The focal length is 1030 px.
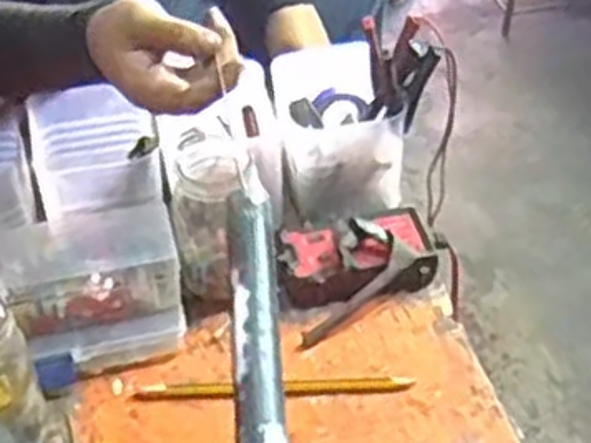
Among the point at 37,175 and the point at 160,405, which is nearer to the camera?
the point at 160,405

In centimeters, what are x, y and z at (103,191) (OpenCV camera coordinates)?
(-13.2, -2.1, 72.5)

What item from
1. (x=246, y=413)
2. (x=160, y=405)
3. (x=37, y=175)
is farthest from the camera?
(x=37, y=175)

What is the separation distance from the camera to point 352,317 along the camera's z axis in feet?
2.35

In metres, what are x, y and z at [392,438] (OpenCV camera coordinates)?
(0.061, 0.134, 0.648)

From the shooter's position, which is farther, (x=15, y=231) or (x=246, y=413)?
(x=15, y=231)

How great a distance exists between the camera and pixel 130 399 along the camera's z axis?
67.7 centimetres

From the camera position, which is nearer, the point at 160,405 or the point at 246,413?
the point at 246,413

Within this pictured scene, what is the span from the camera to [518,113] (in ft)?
5.68

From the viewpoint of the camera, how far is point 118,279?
693 millimetres

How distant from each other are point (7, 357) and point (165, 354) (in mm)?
124

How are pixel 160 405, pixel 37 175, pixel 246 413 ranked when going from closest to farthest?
pixel 246 413
pixel 160 405
pixel 37 175

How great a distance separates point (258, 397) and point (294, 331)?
271 mm

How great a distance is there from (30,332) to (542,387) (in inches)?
30.63

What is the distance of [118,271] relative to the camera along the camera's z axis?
69.5cm

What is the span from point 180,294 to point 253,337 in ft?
0.81

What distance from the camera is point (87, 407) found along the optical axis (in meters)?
0.67

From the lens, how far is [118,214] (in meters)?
0.73

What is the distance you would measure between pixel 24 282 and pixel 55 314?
0.03 meters

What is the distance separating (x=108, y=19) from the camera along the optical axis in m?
0.65

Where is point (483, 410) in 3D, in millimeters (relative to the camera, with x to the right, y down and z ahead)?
(120, 119, 658)

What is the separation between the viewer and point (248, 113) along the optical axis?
0.80m

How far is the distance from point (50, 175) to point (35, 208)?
30mm
